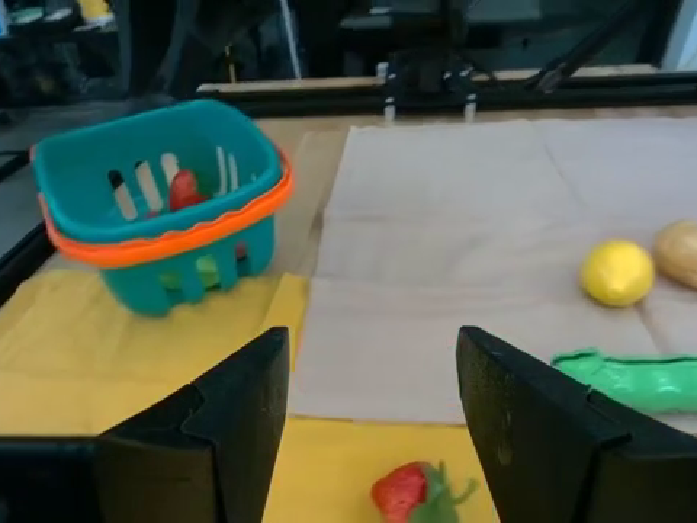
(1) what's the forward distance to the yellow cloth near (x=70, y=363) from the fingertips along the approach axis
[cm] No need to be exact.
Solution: Around 18 cm to go.
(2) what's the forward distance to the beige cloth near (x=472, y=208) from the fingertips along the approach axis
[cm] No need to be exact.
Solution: Around 34 cm to go.
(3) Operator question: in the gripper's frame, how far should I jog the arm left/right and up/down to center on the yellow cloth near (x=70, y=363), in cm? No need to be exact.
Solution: The gripper should go 19 cm to the left and 12 cm down.
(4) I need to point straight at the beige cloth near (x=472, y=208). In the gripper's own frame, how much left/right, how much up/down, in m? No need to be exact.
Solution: To center the beige cloth near (x=472, y=208) on the tool axis, the gripper moves 0.12 m to the right and 0.04 m down.
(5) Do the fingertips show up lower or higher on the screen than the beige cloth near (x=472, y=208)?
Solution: In the photo, the fingertips appear lower than the beige cloth near (x=472, y=208).
